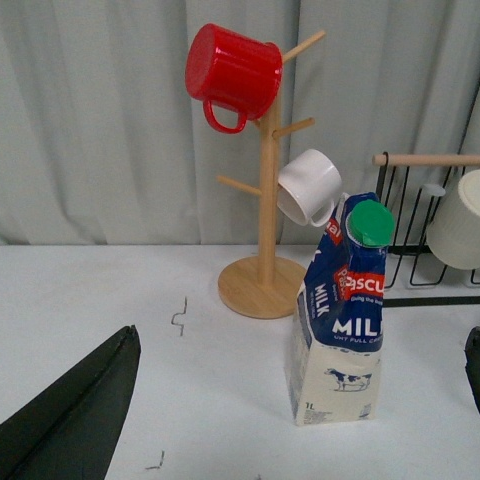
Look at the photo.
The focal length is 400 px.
forward fingertip travel left to the small white mug at (x=477, y=215):
30cm
up/down move to align with the cup at (x=233, y=70) (tool frame):
Up: 3cm
tool tip to the wooden mug tree along axis:
35cm
depth of the cup at (x=233, y=70):
35cm
the small white mug at (x=477, y=215) horizontal side vs hand:
Right
